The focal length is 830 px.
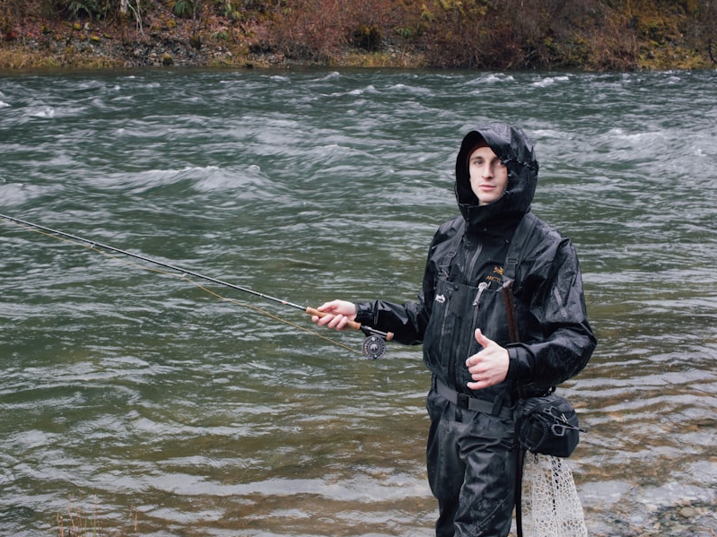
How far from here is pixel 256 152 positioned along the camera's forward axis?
1499 centimetres

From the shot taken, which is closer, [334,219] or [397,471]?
[397,471]

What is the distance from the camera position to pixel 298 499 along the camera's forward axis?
430cm

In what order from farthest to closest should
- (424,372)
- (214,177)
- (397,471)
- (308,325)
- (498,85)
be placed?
(498,85) → (214,177) → (308,325) → (424,372) → (397,471)

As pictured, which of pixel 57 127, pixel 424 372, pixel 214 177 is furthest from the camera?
pixel 57 127

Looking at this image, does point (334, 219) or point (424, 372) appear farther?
point (334, 219)

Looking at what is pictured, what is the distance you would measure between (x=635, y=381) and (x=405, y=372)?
161cm

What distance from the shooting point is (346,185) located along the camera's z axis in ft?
41.6

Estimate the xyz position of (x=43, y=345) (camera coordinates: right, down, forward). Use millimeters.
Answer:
(-2533, 621, 6606)

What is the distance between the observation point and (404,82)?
26558mm

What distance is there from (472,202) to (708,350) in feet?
13.3

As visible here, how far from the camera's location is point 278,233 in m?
10.00

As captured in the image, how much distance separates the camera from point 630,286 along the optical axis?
7.95m

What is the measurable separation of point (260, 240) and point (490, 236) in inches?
275

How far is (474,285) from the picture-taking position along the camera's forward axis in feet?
9.45

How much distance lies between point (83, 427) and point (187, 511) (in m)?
1.40

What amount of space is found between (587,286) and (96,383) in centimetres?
461

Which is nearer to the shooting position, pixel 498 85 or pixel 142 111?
pixel 142 111

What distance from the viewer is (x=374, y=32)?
112ft

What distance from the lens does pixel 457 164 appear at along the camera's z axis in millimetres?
3041

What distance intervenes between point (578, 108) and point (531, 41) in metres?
14.1

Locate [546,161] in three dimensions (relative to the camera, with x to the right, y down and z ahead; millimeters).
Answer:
(3224, -1828, 14211)

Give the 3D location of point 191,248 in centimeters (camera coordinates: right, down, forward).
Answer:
(-189, -22, 932)
